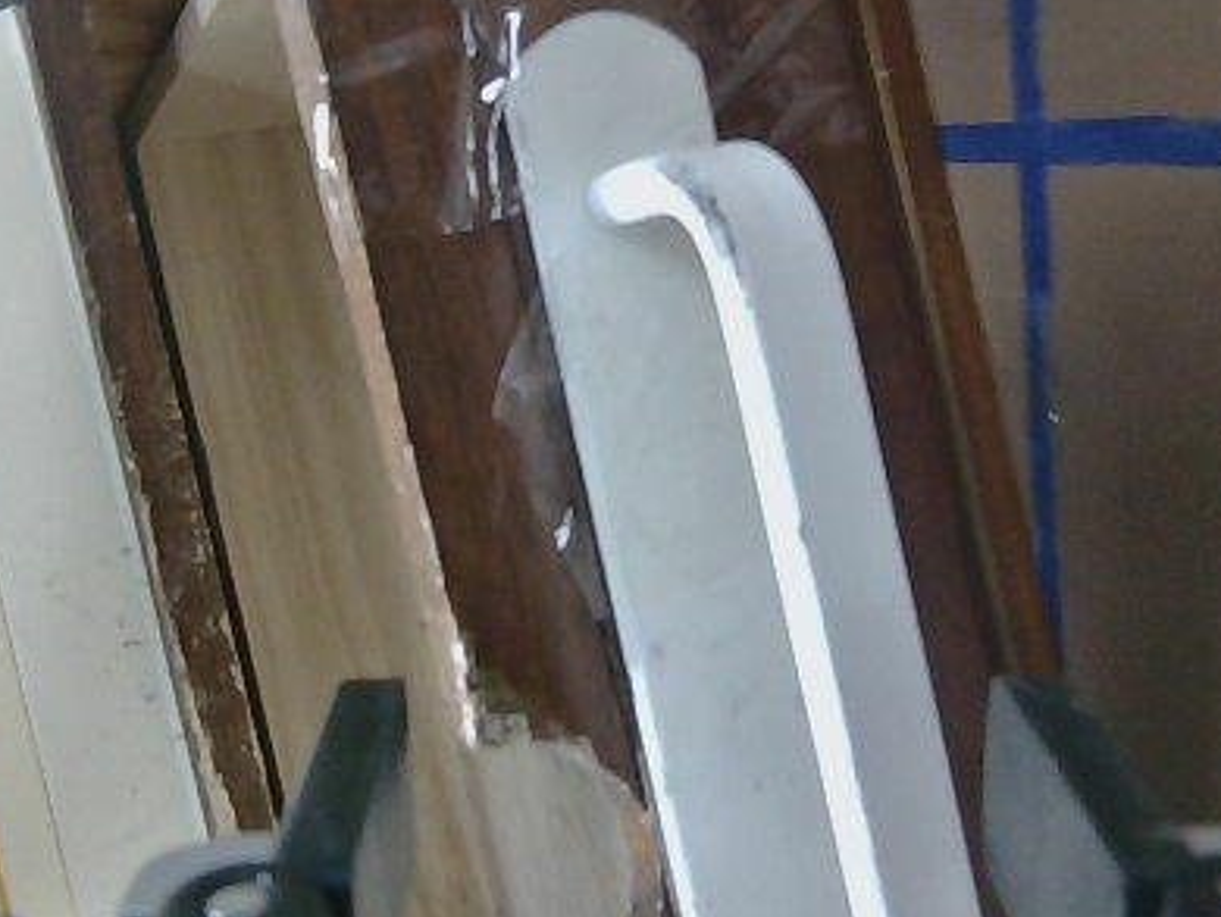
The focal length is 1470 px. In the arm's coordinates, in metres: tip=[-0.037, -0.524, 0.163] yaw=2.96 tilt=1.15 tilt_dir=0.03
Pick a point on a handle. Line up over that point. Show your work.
Handle: at (774, 655)
Spot straight below the gripper: (697, 722)
Offset right in the image ≈ 0.005 m
Offset up in the image ≈ 0.009 m
Image right, in the arm's axes = (cos(yaw), sin(yaw)) = (cos(2.96), sin(2.96)) = (-0.984, 0.181)
Image up, in the arm's axes = (-sin(yaw), cos(yaw)) = (-0.181, -0.984)
Move = offset right × image right + offset up × image up = 0.005 × (-0.984, 0.181) + 0.009 × (-0.181, -0.984) = (-0.007, -0.008) m
Goal = tip + move = (-0.037, -0.524) + (-0.007, -0.008) = (-0.044, -0.532) m
Length of the move = √((-0.007)² + (-0.008)²) = 0.011 m
Lined up before moving (within 0.02 m)? 0.011 < 0.02, so yes
